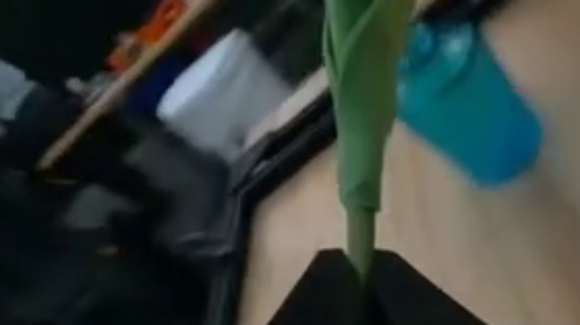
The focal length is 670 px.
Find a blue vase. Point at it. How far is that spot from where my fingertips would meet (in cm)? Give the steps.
Where the fingertips would meet: at (373, 287), depth: about 11.0 cm
Blue vase: at (465, 110), depth: about 36.9 cm
Forward = object depth - fingertip depth = 36.9 - 11.0 = 25.9 cm
Right of the fingertips: about 7.4 cm
Down from the fingertips: about -5.1 cm
Distance = sqrt(forward^2 + right^2 + down^2) = sqrt(25.9^2 + 7.4^2 + (-5.1)^2) = 27.4 cm
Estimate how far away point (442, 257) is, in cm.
39.4
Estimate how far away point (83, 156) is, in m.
3.400
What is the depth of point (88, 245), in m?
2.362
